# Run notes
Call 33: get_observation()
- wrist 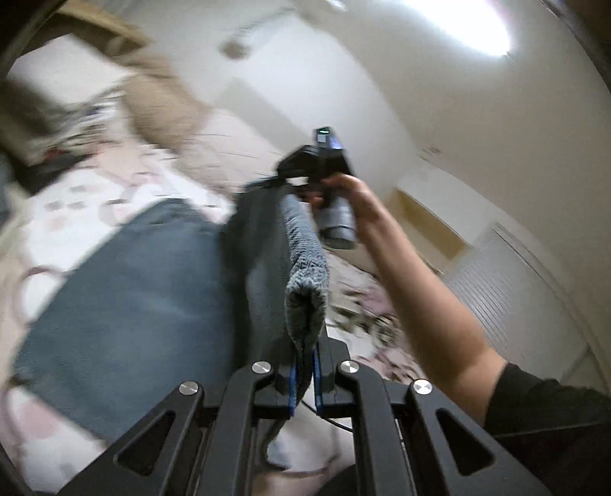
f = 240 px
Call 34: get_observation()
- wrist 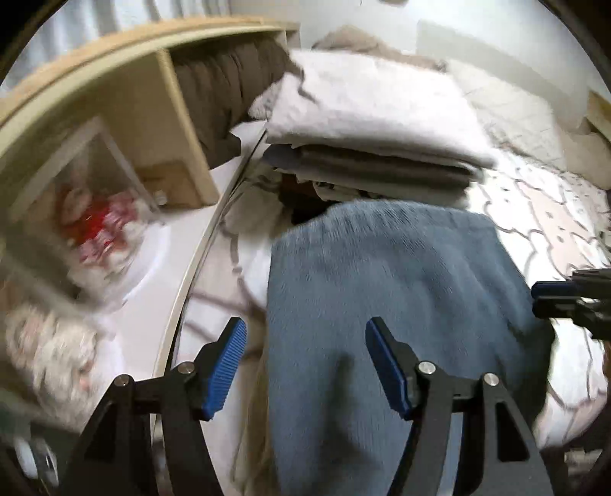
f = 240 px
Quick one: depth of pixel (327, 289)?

16.4 centimetres

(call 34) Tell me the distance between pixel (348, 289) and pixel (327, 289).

1.5 centimetres

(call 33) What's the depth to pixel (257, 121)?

112.4 centimetres

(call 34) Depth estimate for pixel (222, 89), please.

31.1 centimetres

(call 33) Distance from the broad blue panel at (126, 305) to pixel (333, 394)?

30.8 centimetres

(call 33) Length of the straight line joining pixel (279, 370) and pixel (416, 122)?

164.5 centimetres

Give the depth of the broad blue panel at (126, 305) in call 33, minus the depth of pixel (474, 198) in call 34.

-14.7 centimetres

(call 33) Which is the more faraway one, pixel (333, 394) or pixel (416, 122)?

pixel (416, 122)

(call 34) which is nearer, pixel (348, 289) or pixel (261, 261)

pixel (348, 289)

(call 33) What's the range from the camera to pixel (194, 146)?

69.3 centimetres

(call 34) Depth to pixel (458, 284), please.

15.3 centimetres

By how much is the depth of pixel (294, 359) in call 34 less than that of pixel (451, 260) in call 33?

106.5 centimetres

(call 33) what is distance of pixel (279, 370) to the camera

7.9 centimetres

